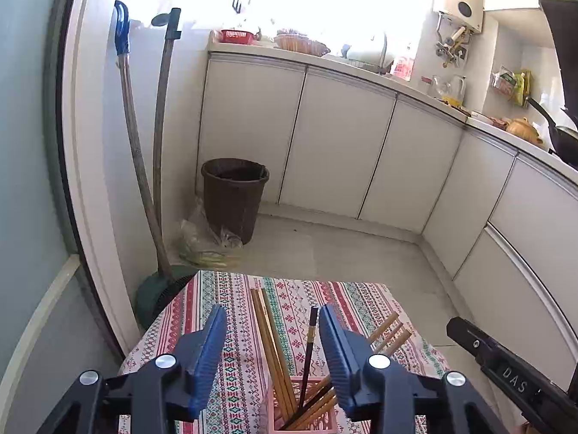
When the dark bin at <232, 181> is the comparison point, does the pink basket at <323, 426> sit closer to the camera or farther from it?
Closer.

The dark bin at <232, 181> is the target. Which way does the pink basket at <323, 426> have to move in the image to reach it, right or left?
Left.

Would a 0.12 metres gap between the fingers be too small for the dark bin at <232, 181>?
Yes.

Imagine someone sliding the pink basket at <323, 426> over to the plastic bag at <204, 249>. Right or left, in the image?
Left.

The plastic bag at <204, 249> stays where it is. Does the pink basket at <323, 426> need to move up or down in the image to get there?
Up.

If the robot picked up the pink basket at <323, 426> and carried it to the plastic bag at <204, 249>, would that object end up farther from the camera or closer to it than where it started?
Farther.

